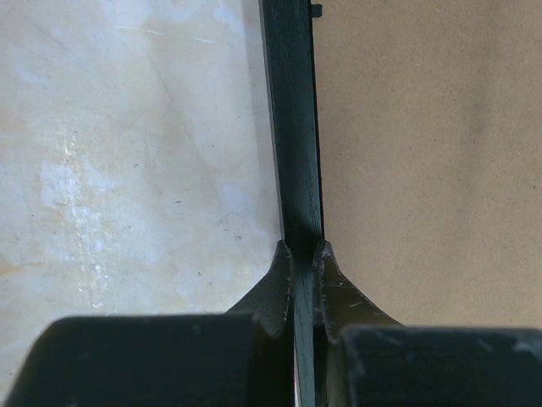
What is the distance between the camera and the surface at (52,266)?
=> Approx. 154 mm.
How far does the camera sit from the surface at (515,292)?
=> Approx. 171 mm.
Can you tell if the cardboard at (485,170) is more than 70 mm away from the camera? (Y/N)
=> Y.
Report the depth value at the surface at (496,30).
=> Approx. 132 mm.
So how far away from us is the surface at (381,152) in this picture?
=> Approx. 145 mm.
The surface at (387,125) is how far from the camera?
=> Approx. 142 mm.
